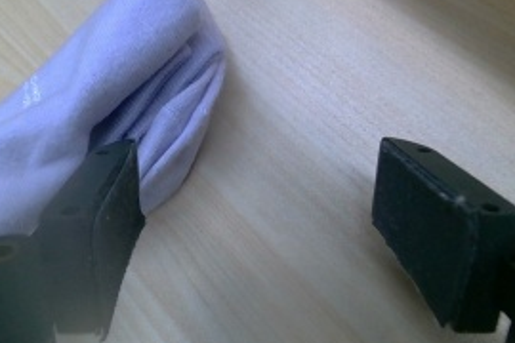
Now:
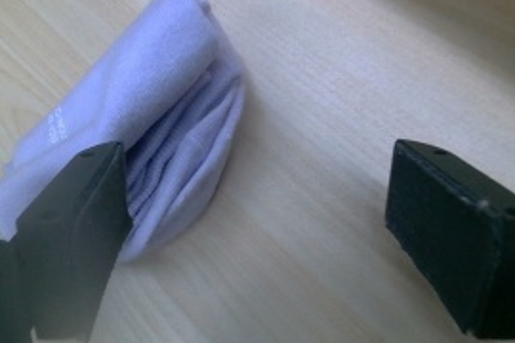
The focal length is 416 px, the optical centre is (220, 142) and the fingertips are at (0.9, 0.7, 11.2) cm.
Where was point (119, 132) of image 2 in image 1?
[91, 98]
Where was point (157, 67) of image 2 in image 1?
[135, 34]
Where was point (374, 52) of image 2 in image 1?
[359, 38]
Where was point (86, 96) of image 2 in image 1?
[62, 63]
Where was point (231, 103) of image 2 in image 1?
[210, 79]
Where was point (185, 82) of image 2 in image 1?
[164, 53]
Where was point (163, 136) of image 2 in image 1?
[139, 109]
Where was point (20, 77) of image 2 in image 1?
out of view
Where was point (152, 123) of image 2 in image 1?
[127, 93]
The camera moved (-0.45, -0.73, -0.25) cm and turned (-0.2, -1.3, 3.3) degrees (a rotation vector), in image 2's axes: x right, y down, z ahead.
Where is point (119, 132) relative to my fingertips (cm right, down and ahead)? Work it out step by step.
Match in image 1: (91, 98)
Lens distortion: small
Corrected for the turn = (91, 98) rotated by (0.2, 1.3, -3.3) degrees = (99, 104)
Shift in y = 104 - 132 = -28 px
Pixels from centre = 104 - 142 = -38 px
Depth = (focal length × move down - pixels from centre × move ahead) / shift = (416 × (-0.73) - (-38) × (-0.25)) / (-28) = (-303.68 - 9.5) / (-28) = -313.18 / (-28) = 11.2 cm
Right of the camera = (x - centre x) × depth / focal length = (119 - 220) × 11.2 / 416 = -2.7 cm
Down from the camera = (y - centre y) × depth / focal length = (132 - 142) × 11.2 / 416 = -0.3 cm
Offset = (right, down, depth) - fingertips = (-2.7, -0.3, 11.2) - (0.9, 0.7, 11.2) = (-3.6, -1.0, 0.0) cm
Between the fingers? maybe
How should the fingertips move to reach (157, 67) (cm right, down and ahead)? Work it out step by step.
Match in image 1: (135, 34)
Lens distortion: small
Corrected for the turn = (135, 34) rotated by (0.2, 1.3, -3.3) degrees = (139, 38)
Shift in y = 38 - 67 = -29 px
Pixels from centre = 38 - 142 = -104 px
Depth = (focal length × move down - pixels from centre × move ahead) / shift = (416 × (-0.73) - (-104) × (-0.25)) / (-29) = (-303.68 - 26) / (-29) = -329.68 / (-29) = 11.4 cm
Right of the camera = (x - centre x) × depth / focal length = (157 - 220) × 11.4 / 416 = -1.7 cm
Down from the camera = (y - centre y) × depth / focal length = (67 - 142) × 11.4 / 416 = -2.1 cm
Offset = (right, down, depth) - fingertips = (-1.7, -2.1, 11.4) - (0.9, 0.7, 11.2) = (-2.6, -2.8, 0.2) cm
Between the fingers? no
